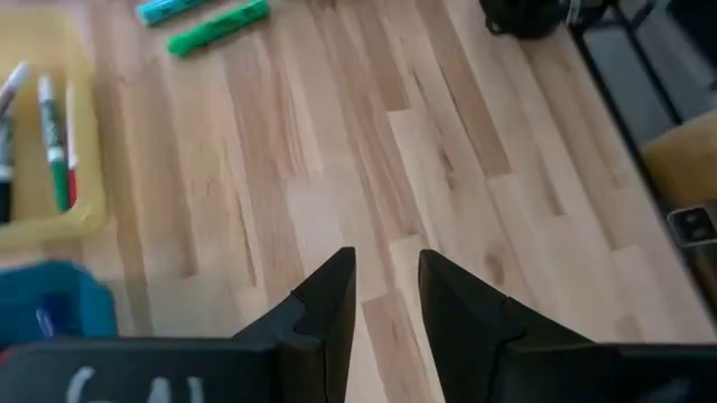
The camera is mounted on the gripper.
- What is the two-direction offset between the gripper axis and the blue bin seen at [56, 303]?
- Left: 25.6 cm, down: 11.8 cm.
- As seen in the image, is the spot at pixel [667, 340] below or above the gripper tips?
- Below.
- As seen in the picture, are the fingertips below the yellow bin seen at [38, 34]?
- Yes.
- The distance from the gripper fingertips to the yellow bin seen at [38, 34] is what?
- 39.7 cm.
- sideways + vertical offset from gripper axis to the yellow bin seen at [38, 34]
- Left: 29.5 cm, up: 8.9 cm.
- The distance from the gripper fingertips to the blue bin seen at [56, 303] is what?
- 31.8 cm.
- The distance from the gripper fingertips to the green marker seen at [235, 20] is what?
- 39.3 cm.
